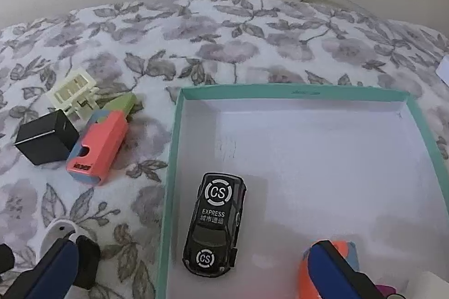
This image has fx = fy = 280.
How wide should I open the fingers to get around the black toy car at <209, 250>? 0.031 m
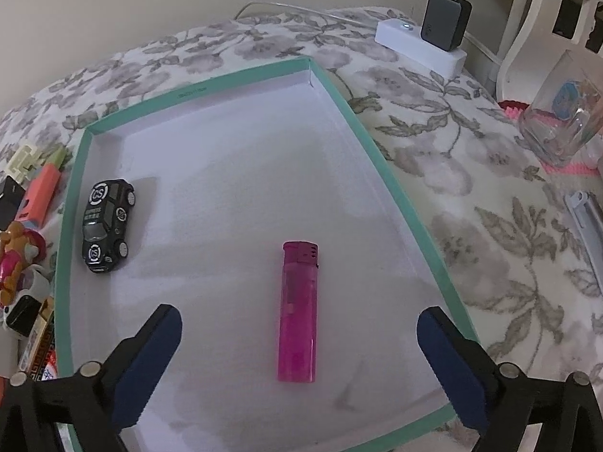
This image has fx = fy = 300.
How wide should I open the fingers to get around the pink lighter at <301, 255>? 0.019 m
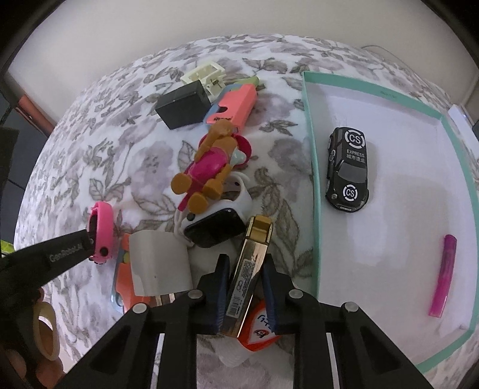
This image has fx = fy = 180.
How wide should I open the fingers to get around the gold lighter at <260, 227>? 0.014 m
